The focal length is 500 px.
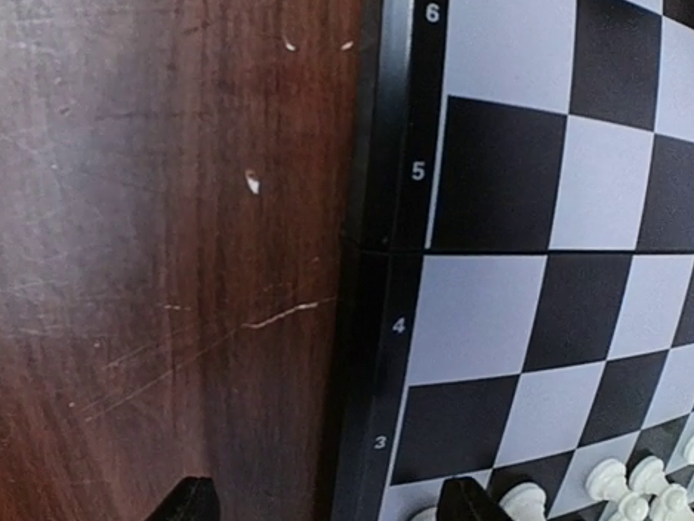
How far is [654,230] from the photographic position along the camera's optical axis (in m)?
0.122

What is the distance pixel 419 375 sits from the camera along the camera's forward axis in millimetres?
113

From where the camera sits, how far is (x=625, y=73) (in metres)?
0.104

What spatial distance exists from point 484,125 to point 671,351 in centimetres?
10.7

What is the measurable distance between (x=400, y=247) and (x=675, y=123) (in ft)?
0.286

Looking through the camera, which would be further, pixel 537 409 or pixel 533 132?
pixel 537 409

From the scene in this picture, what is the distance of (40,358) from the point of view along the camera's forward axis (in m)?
0.103

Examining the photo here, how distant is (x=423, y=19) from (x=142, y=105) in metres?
0.059

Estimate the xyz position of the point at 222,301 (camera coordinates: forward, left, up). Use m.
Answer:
(0.112, 0.028, -0.009)

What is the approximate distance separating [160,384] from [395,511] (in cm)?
7.2

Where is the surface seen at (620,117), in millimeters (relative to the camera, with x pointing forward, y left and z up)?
(108, -68, 34)

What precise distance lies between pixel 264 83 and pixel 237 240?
34mm

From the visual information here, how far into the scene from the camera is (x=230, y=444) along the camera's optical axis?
0.124 metres

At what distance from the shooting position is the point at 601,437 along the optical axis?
14.3cm

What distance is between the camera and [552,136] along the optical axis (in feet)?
0.340

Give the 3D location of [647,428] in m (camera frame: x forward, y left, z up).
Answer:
(0.151, -0.107, -0.060)

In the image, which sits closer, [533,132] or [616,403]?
[533,132]

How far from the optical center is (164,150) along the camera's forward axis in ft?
0.321

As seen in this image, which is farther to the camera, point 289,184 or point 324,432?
point 324,432

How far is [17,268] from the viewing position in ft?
0.314

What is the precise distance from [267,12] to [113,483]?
0.126 m
